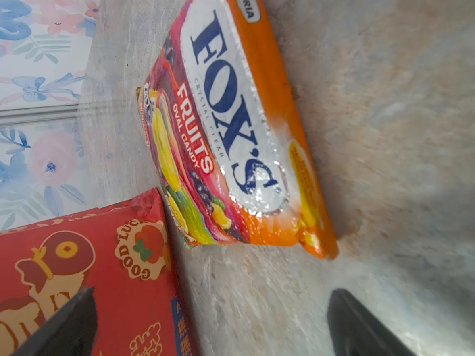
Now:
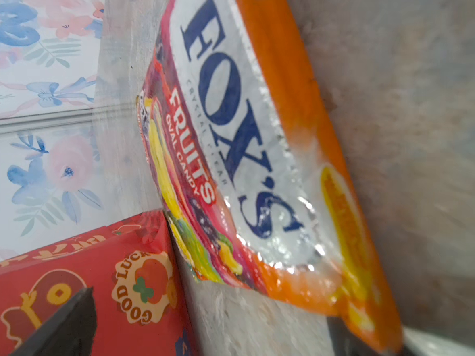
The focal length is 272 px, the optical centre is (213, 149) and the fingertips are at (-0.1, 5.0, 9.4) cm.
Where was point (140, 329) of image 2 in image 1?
[141, 284]
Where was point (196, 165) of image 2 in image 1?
[198, 143]
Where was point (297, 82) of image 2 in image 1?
[275, 84]
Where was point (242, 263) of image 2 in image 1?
[231, 217]
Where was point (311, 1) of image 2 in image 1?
[283, 23]
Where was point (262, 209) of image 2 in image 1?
[250, 172]
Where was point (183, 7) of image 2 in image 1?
[193, 23]
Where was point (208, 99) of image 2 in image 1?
[211, 93]
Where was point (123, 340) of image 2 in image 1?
[126, 292]
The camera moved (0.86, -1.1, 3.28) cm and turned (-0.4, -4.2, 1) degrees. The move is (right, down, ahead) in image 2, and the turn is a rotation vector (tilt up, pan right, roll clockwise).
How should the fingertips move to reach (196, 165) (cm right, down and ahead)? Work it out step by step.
Same point in image 1: (198, 143)
Lens distortion: small, but non-square pixels can throw off triangulation
Depth ≈ 10.6 cm
Right of the camera = (x - centre x) × depth / focal length = (196 - 213) × 10.6 / 272 = -0.7 cm
Down from the camera = (y - centre y) × depth / focal length = (165 - 149) × 10.6 / 272 = 0.6 cm
Offset = (right, down, depth) - fingertips = (-0.7, 0.6, 10.6) - (-0.1, 5.0, 9.4) = (-0.6, -4.4, 1.2) cm
Between the fingers? no
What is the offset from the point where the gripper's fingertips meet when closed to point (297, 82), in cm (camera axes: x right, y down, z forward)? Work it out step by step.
Same point in image 1: (275, 84)
Lens distortion: small
With the camera's turn undone = (275, 84) rotated by (0.4, 4.2, -1) degrees = (295, 79)
Disparity in y = 79 - 82 = -3 px, too small to triangulate
Depth ≈ 7.5 cm
Right of the camera = (x - centre x) × depth / focal length = (297 - 213) × 7.5 / 272 = 2.3 cm
Down from the camera = (y - centre y) × depth / focal length = (82 - 149) × 7.5 / 272 = -1.8 cm
Offset = (right, down, depth) - fingertips = (2.3, -1.8, 7.5) - (-0.1, 5.0, 9.4) = (2.4, -6.8, -1.9) cm
Between the fingers? no
